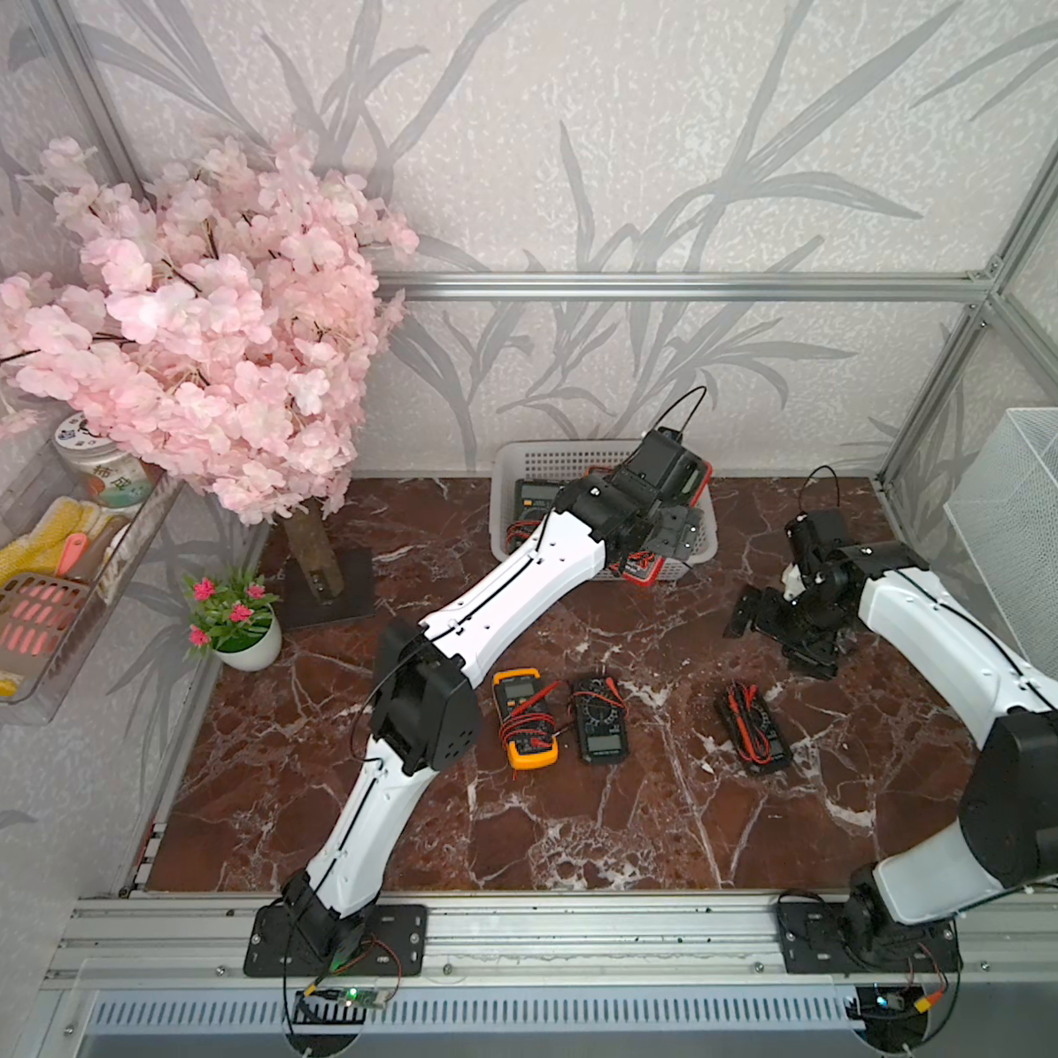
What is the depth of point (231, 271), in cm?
54.2
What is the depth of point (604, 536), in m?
0.60
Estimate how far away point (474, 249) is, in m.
0.94
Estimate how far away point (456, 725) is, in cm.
55.2
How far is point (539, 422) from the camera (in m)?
1.19
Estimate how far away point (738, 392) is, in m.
1.14
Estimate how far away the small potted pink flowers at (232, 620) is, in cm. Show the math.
Edges: (230, 570), (235, 671)
Physical span ≈ 14.6 cm
Span in the image = √((235 − 230)² + (671 − 570)²) = 101 px
Focal length ≈ 650 px
Depth = focal length × physical span / span in the image = 650 × 14.6 / 101 = 94.0 cm
